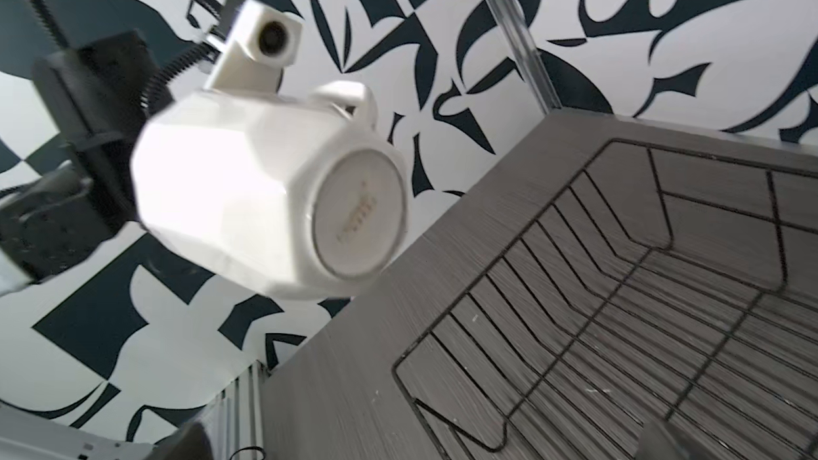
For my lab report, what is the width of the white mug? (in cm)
about 11.3 cm
